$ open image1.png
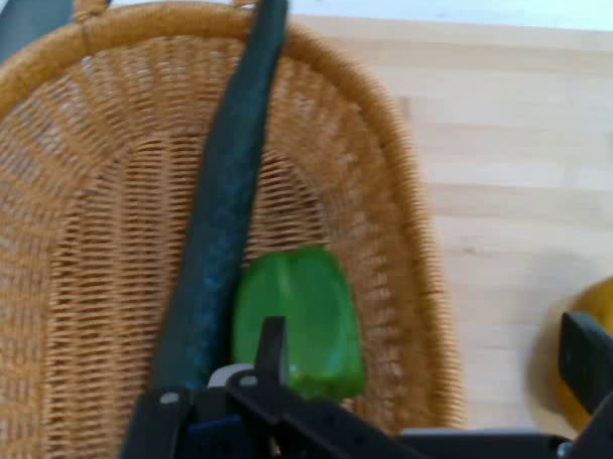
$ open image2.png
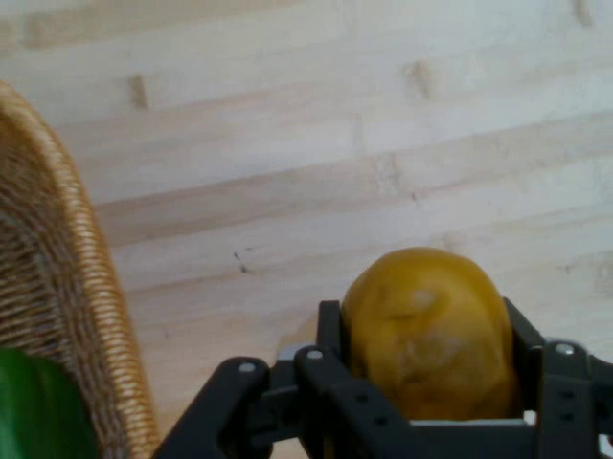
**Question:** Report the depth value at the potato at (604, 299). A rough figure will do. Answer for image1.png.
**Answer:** 336 millimeters.

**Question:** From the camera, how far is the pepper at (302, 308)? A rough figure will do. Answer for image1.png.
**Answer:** 307 millimeters.

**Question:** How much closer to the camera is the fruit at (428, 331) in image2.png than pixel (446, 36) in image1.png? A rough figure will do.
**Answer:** 325 millimeters.

